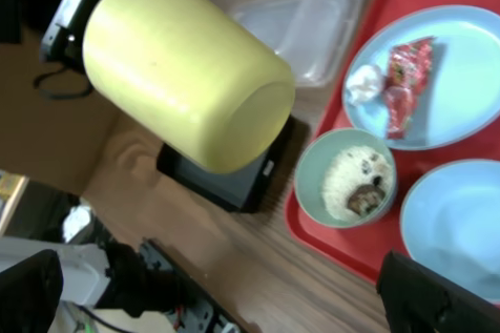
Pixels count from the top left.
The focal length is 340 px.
**Question:** Find a tissue wad and give the pixel.
**Answer:** (362, 83)

**Question:** Find a red wrapper. Give the pixel, then the depth in centimeters.
**Answer:** (403, 82), 41.4 centimetres

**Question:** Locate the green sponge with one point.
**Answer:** no green sponge in view

